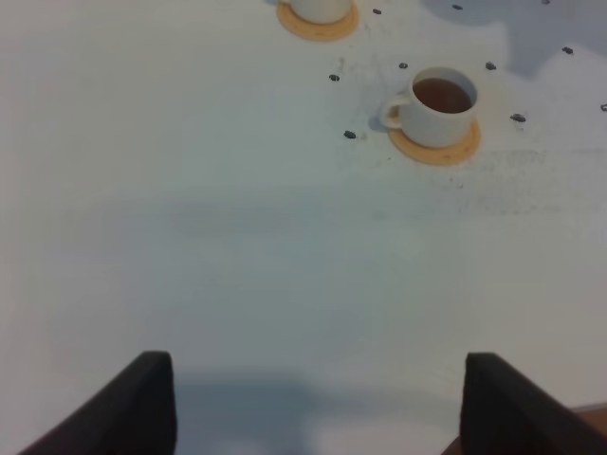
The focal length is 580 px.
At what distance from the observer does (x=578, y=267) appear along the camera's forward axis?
0.39 metres

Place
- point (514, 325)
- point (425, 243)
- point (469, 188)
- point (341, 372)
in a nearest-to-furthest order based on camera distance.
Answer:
point (341, 372) → point (514, 325) → point (425, 243) → point (469, 188)

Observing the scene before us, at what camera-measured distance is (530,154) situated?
17.27 inches

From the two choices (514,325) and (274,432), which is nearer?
(274,432)

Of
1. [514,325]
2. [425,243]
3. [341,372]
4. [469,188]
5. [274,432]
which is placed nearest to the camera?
[274,432]

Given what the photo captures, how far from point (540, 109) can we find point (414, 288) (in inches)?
8.00

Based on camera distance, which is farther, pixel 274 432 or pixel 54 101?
pixel 54 101

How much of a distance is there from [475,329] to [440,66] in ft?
0.63

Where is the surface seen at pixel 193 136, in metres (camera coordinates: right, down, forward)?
(-0.079, -0.064, 0.421)

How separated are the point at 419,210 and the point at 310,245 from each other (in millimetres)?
83

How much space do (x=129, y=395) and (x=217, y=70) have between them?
0.39m

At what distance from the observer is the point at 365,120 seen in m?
0.44

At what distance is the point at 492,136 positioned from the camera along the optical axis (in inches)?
17.53

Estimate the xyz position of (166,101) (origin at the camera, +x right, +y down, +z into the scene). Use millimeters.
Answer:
(-103, -92, 437)

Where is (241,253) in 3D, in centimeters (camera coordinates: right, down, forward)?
(-3.9, 1.9, 37.1)

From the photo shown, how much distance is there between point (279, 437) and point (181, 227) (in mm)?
146

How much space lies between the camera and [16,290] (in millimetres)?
345

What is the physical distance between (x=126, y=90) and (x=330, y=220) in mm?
188

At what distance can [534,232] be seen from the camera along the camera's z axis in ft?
1.31

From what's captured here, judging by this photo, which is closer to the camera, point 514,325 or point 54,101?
point 514,325

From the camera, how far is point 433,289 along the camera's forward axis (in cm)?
36.9

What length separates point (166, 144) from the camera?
0.41 metres

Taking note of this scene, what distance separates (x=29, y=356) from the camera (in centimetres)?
32.4
